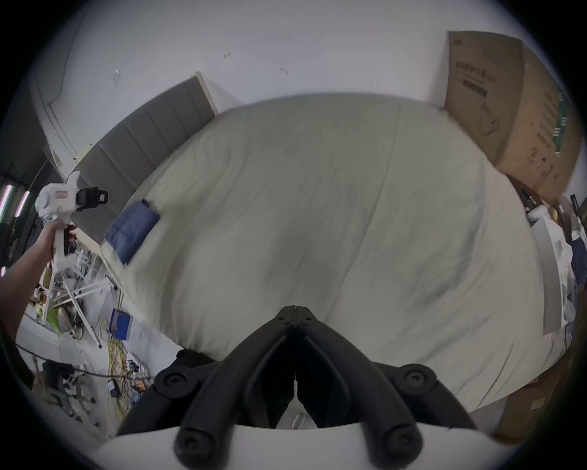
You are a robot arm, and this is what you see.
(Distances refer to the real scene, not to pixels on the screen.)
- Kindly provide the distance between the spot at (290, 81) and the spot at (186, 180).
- About 84.1cm, straight-line.
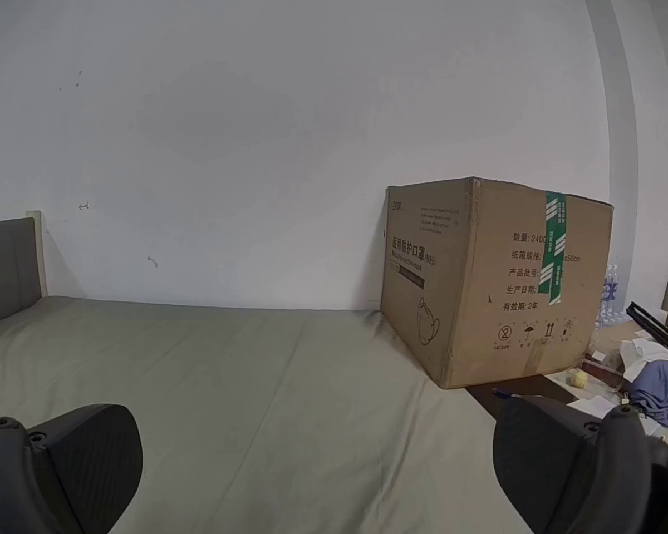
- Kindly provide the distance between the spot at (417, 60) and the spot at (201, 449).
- About 146.2cm, straight-line.
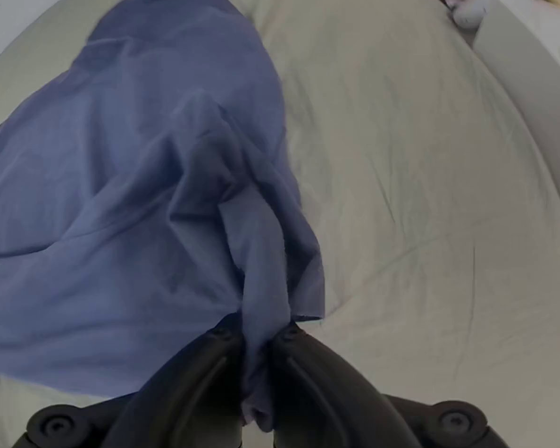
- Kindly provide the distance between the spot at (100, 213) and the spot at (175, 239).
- About 6.0cm, straight-line.
